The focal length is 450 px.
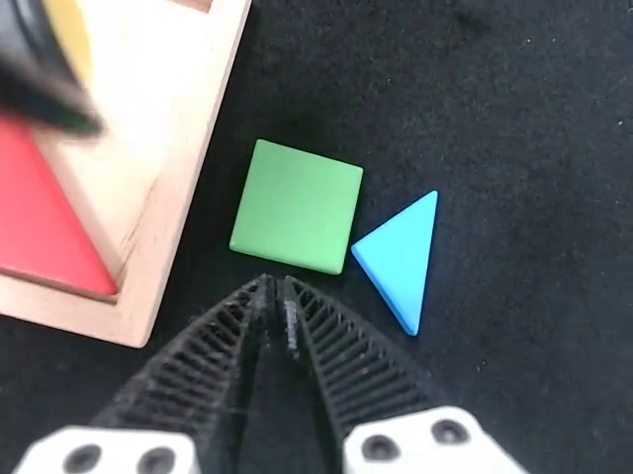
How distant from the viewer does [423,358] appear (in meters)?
0.15

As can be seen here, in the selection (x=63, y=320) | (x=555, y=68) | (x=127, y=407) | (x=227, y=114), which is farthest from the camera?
(x=555, y=68)

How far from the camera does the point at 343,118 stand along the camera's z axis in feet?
0.53

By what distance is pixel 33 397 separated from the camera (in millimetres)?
135

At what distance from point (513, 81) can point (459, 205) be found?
55 mm

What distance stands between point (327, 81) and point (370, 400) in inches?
4.54

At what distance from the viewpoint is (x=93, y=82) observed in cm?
14.8

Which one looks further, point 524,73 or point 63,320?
point 524,73

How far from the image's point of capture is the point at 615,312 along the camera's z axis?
0.545 ft

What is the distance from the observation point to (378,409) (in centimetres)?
8.4

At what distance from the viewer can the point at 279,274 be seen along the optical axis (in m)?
0.15

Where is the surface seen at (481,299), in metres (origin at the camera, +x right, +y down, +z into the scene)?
(0.060, 0.025, 0.160)

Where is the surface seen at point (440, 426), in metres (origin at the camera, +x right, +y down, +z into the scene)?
(0.023, 0.034, 0.079)

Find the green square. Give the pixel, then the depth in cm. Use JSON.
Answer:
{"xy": [298, 206], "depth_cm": 14.5}

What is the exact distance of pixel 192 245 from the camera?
14.8 centimetres

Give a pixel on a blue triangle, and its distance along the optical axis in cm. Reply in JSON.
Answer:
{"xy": [401, 257], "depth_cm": 14.9}

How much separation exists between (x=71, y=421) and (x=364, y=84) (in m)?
0.15

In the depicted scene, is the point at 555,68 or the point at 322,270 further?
the point at 555,68

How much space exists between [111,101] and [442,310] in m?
0.13
